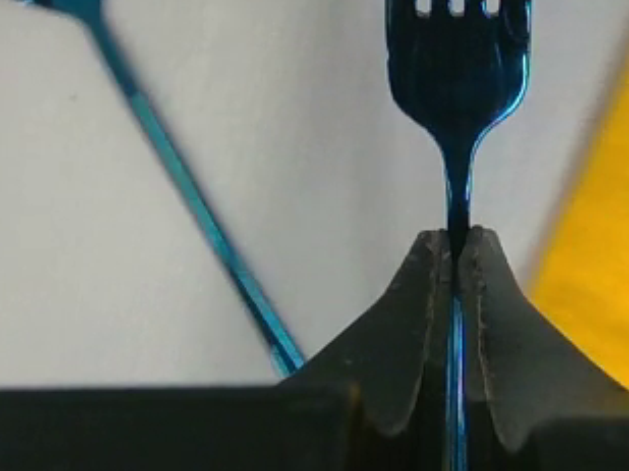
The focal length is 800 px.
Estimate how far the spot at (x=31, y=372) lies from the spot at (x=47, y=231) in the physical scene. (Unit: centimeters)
roughly 4.7 centimeters

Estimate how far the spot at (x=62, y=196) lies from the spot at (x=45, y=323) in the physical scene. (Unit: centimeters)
roughly 4.0 centimeters

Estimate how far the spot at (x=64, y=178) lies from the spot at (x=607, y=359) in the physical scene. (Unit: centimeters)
roughly 15.6 centimeters

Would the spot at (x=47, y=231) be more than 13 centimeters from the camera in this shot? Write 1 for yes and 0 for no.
1

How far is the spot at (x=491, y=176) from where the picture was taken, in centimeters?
About 20.2 centimeters.

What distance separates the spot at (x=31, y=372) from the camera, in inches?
The camera is 10.0 inches from the spot at (x=31, y=372).

